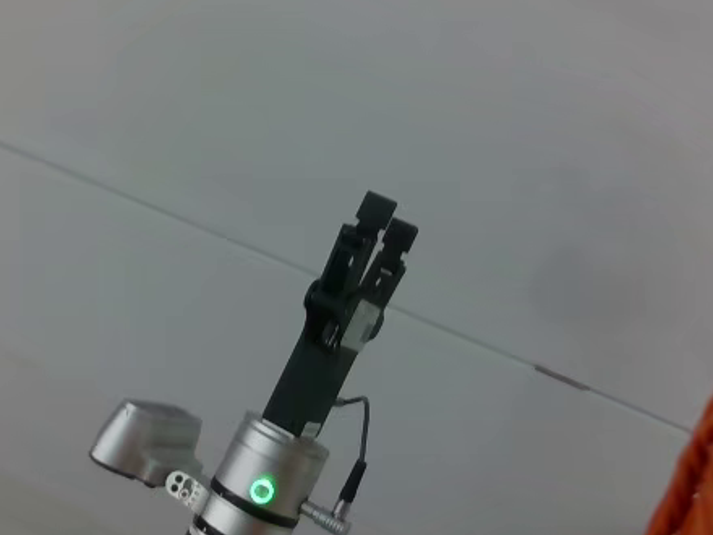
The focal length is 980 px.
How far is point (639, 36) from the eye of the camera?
0.573m

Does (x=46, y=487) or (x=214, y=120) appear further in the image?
(x=46, y=487)

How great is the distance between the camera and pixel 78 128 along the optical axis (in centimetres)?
80.5

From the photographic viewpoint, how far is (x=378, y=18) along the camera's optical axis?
24.74 inches

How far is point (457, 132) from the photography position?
66.6 cm

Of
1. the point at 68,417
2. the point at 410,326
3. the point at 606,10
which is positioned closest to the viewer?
the point at 606,10

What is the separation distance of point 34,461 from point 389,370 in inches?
24.72

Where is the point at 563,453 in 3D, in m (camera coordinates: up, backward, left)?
(-0.160, -0.866, -0.178)

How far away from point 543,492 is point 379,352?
0.205 m

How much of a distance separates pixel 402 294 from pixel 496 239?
0.361 feet

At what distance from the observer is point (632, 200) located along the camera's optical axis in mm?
654

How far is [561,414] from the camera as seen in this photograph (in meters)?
0.830

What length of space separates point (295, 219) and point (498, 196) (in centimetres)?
17.5

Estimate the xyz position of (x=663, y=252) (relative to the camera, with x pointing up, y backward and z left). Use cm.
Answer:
(1.1, -67.4, -20.6)

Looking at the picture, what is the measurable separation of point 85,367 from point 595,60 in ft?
2.260

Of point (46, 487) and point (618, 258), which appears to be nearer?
point (618, 258)

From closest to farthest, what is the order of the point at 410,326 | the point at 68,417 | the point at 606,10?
the point at 606,10 < the point at 410,326 < the point at 68,417

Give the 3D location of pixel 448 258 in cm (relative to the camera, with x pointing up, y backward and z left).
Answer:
(0.7, -75.4, -7.0)

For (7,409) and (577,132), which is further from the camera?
(7,409)

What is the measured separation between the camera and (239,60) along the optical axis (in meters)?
0.693

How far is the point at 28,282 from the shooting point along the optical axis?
995 mm

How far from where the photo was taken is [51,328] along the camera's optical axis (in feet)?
3.410

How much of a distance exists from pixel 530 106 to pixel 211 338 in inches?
17.12
